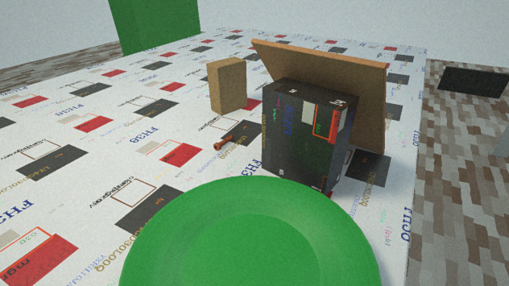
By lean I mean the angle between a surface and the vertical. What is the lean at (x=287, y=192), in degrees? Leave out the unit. 67
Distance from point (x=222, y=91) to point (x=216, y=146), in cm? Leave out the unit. 12.1
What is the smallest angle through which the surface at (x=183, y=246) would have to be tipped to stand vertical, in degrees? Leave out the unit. 70
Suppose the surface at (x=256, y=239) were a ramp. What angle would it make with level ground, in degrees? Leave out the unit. 0
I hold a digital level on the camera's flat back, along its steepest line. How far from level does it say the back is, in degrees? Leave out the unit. 57
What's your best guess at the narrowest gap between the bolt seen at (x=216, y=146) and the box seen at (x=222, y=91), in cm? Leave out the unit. 8.3
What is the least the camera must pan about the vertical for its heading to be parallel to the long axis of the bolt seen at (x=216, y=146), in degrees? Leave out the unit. 35
